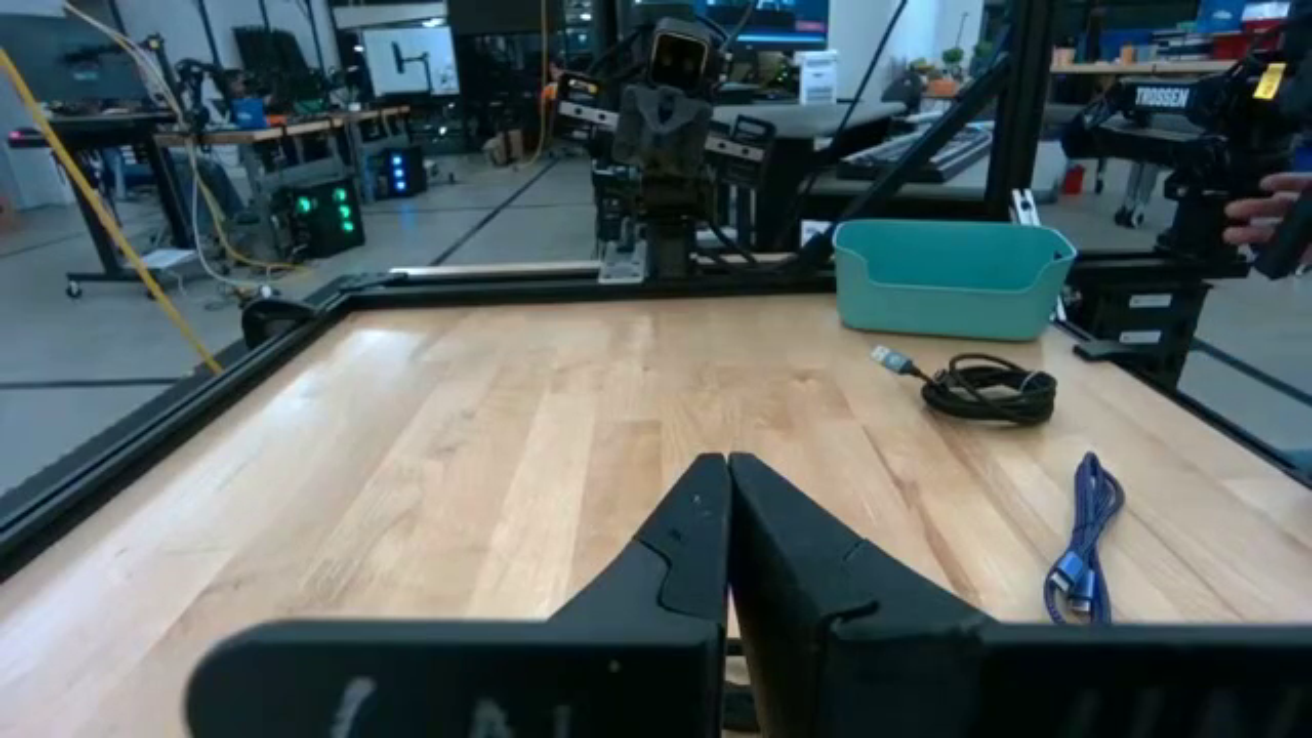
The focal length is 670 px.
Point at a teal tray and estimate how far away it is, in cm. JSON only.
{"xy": [964, 294], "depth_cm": 57.4}
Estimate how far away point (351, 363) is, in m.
0.603
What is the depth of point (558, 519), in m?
0.378
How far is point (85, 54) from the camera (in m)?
3.476
